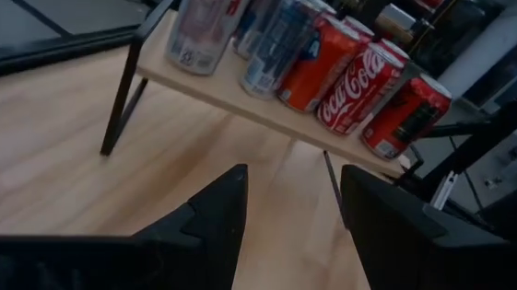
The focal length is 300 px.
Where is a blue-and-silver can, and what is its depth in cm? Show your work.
Position in the image: (288, 29)
Endpoints: (262, 34), (298, 52)
Span in the image = sqrt((298 - 262)^2 + (52 - 34)^2) = 40 px
Real span ≈ 4.7 cm
Distance from the camera = focal length * real span / span in the image = 300 * 4.7 / 40 = 35.2 cm
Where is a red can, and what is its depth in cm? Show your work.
Position in the image: (369, 79)
Endpoints: (328, 128), (389, 52)
Span in the image = sqrt((389 - 328)^2 + (128 - 52)^2) = 97 px
Real span ≈ 12.4 cm
Distance from the camera = focal length * real span / span in the image = 300 * 12.4 / 97 = 38.4 cm
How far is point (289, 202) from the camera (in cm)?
49.9
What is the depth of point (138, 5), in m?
2.752
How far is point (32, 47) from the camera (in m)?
0.449
